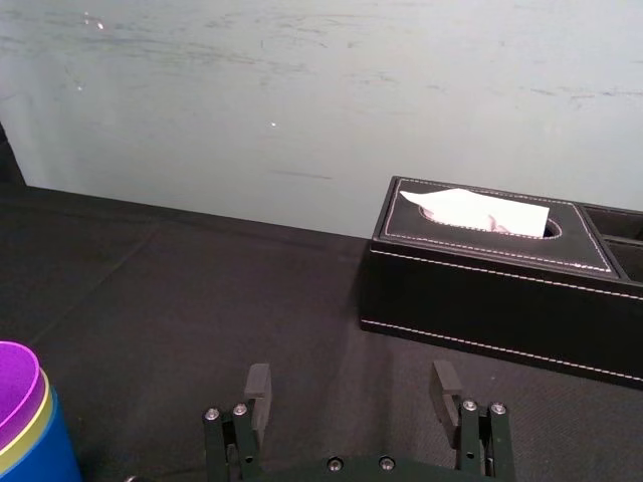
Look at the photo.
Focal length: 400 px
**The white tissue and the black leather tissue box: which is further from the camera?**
the white tissue

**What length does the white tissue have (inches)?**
approx. 4.5 inches

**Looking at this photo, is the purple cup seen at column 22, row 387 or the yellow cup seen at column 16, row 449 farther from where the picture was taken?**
the purple cup

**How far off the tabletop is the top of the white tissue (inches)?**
approx. 4.4 inches

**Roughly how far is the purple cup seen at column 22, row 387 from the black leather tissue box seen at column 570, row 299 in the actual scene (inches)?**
approx. 13.2 inches

